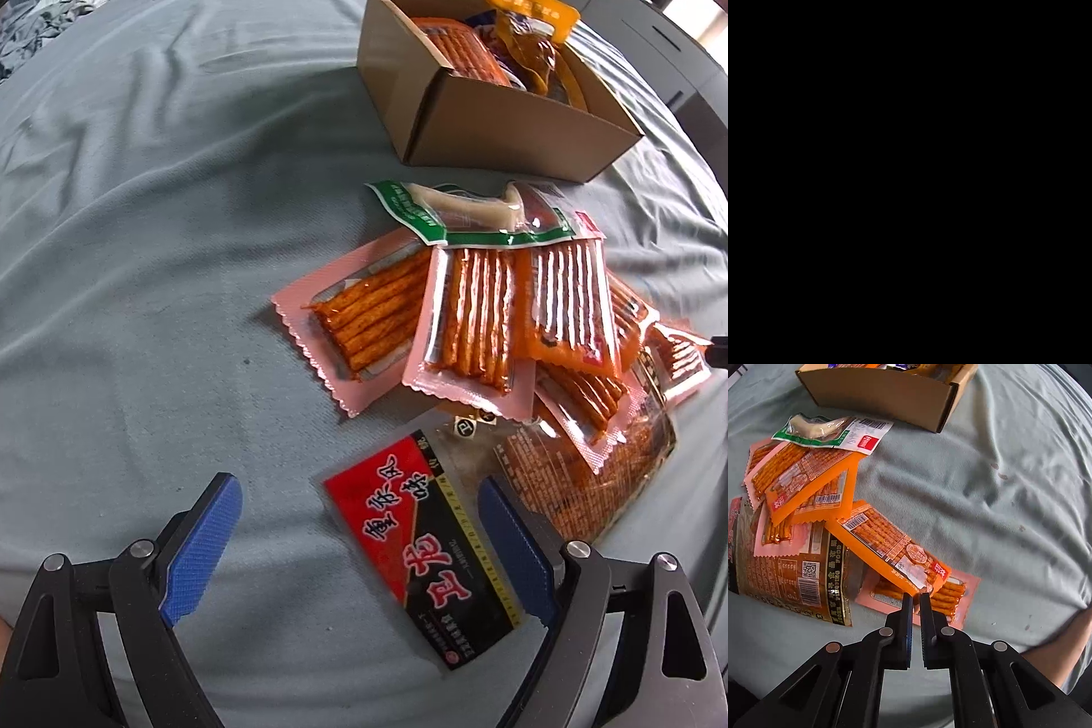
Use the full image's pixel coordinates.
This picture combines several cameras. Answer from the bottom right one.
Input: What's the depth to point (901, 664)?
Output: Point (901, 664) sits about 6.1 centimeters away.
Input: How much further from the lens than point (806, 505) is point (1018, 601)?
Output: Close to 3.5 centimeters.
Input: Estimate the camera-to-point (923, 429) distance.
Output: I'd estimate 14.7 centimeters.
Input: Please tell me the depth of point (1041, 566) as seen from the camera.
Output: I'd estimate 15.1 centimeters.
